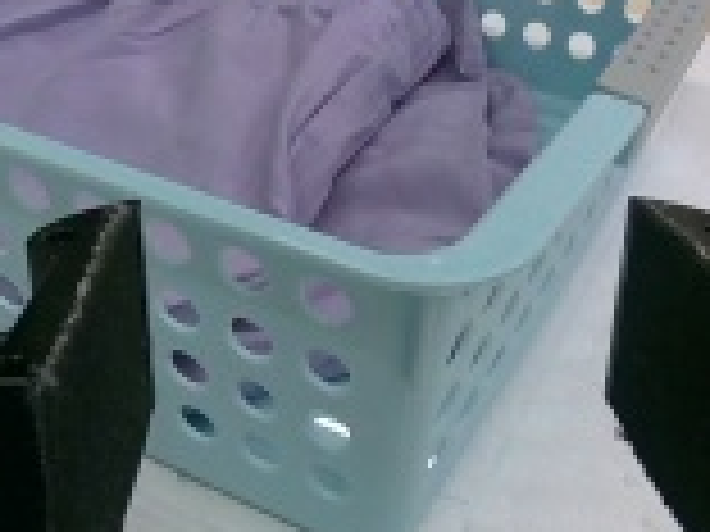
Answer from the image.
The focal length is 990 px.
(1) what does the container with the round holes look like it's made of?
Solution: plastic, by the look of it
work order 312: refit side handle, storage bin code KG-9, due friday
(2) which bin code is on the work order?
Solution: KG-9
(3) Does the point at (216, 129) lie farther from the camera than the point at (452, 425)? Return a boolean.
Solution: True
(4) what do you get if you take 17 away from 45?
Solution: 28
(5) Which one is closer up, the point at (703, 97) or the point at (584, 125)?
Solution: point at (584, 125)
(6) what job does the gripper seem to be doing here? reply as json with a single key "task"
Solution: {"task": "handling laundry in a basket"}
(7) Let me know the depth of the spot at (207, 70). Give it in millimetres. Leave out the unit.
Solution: 285
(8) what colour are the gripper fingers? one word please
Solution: black
